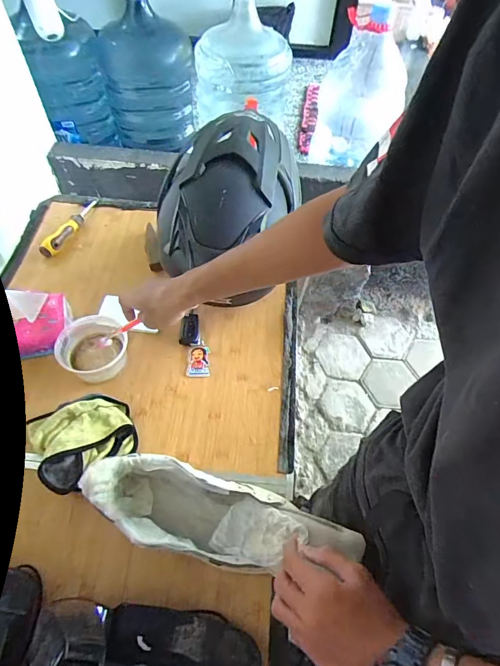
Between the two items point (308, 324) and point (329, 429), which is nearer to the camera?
point (329, 429)

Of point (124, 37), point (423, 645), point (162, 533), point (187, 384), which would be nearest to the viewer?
point (423, 645)

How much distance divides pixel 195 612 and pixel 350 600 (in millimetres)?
242

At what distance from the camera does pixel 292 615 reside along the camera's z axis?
0.385 meters

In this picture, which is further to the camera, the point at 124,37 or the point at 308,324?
the point at 308,324

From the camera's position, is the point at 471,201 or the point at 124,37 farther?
the point at 124,37

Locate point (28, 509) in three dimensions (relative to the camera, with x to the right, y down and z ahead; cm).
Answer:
(-32.5, 25.9, 57.6)

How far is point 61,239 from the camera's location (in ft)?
2.715

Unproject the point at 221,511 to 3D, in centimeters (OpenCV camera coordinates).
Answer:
(-4.1, 25.4, 55.8)

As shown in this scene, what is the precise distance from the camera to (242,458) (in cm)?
61.3

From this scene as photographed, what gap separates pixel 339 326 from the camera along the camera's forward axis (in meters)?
1.610

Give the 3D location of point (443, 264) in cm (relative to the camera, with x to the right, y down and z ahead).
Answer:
(14.1, -5.0, 28.5)

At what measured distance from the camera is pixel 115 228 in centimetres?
87.1

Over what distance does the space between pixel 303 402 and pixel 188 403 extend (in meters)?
0.824

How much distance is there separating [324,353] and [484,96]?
1371 mm

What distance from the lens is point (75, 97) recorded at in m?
1.183

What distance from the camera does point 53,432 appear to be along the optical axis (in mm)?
599

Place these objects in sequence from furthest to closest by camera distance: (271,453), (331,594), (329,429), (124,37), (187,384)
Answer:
(329,429) > (124,37) > (187,384) > (271,453) > (331,594)

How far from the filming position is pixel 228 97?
42.67 inches

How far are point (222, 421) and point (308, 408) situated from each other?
817 millimetres

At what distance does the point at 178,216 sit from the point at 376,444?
0.425m

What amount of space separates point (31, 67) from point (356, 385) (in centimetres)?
141.1

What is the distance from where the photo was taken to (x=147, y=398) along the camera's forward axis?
0.677m
